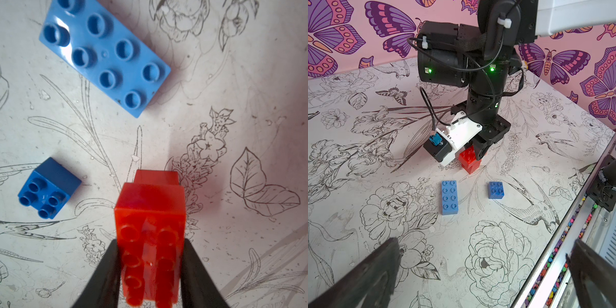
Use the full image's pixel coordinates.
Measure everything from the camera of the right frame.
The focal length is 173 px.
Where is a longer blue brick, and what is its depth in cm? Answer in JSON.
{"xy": [450, 197], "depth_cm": 35.6}
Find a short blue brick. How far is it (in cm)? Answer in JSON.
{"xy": [496, 189], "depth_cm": 38.6}
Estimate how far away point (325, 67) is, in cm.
51.0
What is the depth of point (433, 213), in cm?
34.9
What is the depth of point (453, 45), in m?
0.221
